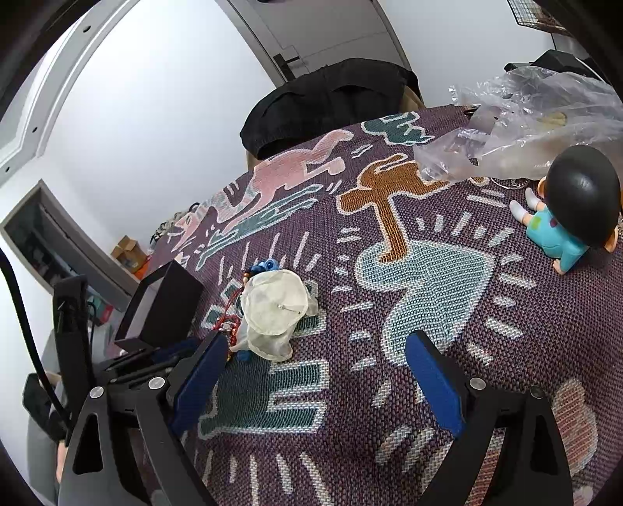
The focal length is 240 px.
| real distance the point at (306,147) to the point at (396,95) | 27.6cm |
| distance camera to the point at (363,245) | 21.8cm |
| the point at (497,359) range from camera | 10.2cm |
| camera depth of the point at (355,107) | 46.9cm |
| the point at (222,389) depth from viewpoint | 18.3cm |
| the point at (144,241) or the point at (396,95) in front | the point at (396,95) |
